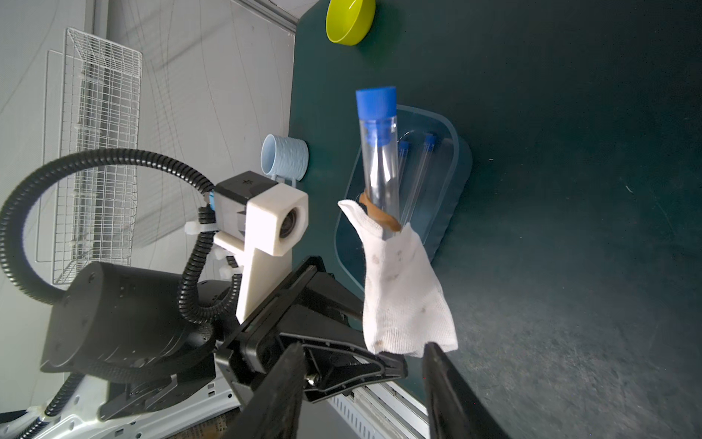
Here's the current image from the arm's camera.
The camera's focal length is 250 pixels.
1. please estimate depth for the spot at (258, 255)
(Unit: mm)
151mm
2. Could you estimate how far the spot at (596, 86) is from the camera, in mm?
236mm
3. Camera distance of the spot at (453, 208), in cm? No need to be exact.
32cm
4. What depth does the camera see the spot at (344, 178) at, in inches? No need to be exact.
20in
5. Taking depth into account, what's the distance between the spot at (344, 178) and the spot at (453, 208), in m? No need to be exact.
0.25m
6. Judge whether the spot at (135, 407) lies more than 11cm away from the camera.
Yes
